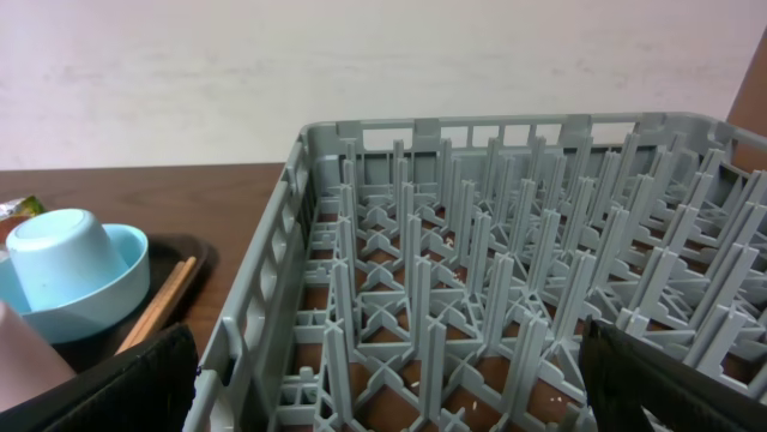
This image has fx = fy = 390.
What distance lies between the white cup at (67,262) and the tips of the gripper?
Around 30.2 cm.
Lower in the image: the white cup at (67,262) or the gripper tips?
The gripper tips.
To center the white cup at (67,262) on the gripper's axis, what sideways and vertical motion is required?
Left: 23.4 cm, then down: 8.0 cm.
